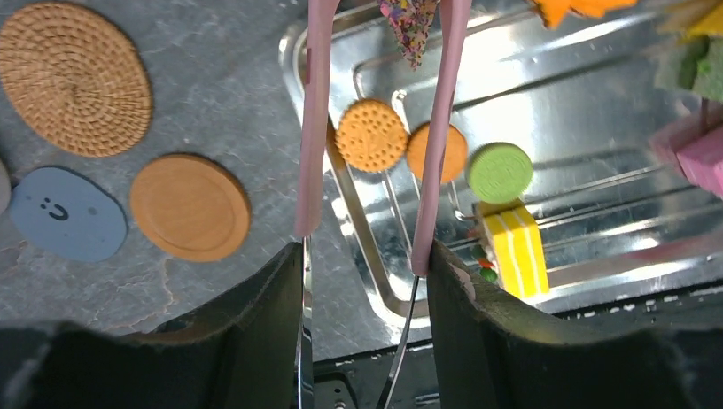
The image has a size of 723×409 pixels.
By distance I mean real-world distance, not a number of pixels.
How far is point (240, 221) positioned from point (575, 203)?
254 millimetres

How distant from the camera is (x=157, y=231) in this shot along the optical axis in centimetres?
30.2

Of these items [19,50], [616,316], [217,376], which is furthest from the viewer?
[616,316]

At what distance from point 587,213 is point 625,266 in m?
0.06

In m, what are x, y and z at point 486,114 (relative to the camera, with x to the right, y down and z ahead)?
(0.085, -0.061, 0.257)

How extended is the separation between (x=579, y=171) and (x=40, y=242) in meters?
0.43

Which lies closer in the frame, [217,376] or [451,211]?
[217,376]

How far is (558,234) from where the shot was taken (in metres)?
0.29

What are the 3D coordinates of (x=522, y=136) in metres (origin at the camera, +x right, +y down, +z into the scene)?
(0.112, -0.047, 0.263)

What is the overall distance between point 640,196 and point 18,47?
1.435ft

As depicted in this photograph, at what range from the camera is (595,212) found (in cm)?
28.5

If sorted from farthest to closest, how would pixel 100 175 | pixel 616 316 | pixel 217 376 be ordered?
pixel 616 316 > pixel 100 175 > pixel 217 376

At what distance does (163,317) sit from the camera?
0.35 meters

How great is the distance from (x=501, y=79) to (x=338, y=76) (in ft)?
0.35

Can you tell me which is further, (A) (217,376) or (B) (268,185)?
(B) (268,185)

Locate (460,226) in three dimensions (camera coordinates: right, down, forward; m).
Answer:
(0.077, 0.017, 0.295)

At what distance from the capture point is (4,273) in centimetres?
33.4

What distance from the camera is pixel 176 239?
304 millimetres

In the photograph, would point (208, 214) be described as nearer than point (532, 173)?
No

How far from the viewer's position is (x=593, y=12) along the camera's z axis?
0.717 ft

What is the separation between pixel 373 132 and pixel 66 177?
0.23 metres

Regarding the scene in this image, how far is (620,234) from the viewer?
0.960 ft

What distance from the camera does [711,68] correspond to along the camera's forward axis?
0.23 m
